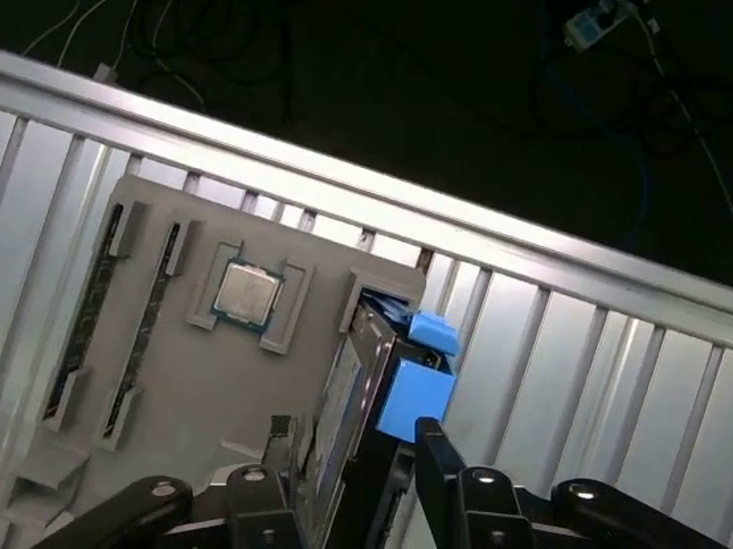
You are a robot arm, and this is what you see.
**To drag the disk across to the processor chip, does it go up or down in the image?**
up

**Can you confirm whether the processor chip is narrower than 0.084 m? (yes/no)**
yes

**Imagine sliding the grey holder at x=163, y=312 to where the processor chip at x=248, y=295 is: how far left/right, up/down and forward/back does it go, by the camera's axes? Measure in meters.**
0.056 m right / 0.012 m up / 0.013 m back

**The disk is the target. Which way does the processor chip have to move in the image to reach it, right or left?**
right

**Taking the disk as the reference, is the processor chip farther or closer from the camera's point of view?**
farther

